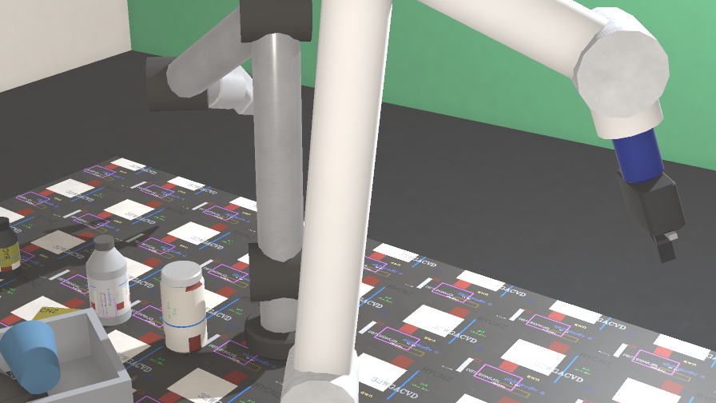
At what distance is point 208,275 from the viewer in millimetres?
1625

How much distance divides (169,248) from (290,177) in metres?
0.479

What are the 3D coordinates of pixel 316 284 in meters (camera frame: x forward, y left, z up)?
(0.997, 0.043, -0.087)

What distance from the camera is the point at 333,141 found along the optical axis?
0.927m

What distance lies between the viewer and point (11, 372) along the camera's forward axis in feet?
4.268

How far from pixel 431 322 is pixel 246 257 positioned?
37.7 centimetres

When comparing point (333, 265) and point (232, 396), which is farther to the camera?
point (232, 396)

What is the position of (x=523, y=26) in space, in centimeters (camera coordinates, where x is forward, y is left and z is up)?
(88.7, -15.4, 16.3)

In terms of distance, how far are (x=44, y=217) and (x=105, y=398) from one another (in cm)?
70.3

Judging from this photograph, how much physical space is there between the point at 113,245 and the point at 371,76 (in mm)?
691

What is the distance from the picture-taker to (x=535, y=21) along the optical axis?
0.885m

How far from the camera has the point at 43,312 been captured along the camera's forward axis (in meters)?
1.507

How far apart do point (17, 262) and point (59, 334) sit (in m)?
0.302

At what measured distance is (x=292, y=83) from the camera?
50.50 inches

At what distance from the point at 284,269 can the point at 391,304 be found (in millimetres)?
263

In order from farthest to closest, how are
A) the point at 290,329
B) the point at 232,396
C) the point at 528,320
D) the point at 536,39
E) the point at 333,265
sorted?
1. the point at 528,320
2. the point at 290,329
3. the point at 232,396
4. the point at 333,265
5. the point at 536,39

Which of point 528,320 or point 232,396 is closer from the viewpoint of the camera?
point 232,396

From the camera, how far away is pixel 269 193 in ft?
4.346

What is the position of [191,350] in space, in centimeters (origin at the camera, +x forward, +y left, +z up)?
(140.4, 24.7, -22.1)

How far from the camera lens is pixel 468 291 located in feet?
5.216

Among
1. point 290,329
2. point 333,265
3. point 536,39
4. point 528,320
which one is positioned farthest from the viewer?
point 528,320

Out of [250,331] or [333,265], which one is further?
[250,331]

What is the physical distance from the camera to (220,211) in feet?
6.092
